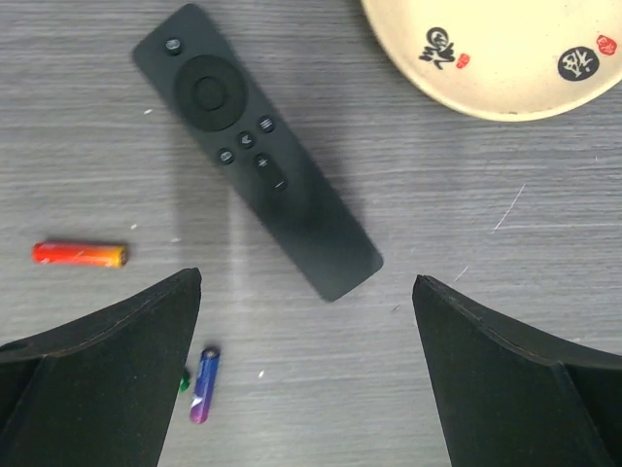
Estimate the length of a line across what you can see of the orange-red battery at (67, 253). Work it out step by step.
Physical size: about 4.4 cm
Opposite edges: (32, 252), (126, 256)
Size in the image = sqrt((126 - 32)^2 + (256 - 252)^2) = 94 px
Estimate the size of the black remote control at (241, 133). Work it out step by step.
Physical size: about 15.0 cm
Opposite edges: (160, 24), (356, 286)
Size in the image = sqrt((356 - 160)^2 + (286 - 24)^2) = 327 px
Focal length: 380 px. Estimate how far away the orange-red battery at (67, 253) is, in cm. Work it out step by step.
Distance = focal length * physical size / size in the image = 380 * 4.4 / 94 = 17.8 cm
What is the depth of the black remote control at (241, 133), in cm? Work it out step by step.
Distance = focal length * physical size / size in the image = 380 * 15.0 / 327 = 17.4 cm
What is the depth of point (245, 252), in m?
0.20
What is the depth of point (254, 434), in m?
0.23
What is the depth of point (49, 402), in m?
0.06
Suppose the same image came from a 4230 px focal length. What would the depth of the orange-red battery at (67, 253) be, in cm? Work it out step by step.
Distance = focal length * physical size / size in the image = 4230 * 4.4 / 94 = 198.0 cm
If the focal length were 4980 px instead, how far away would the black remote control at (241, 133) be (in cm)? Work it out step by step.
Distance = focal length * physical size / size in the image = 4980 * 15.0 / 327 = 228.4 cm
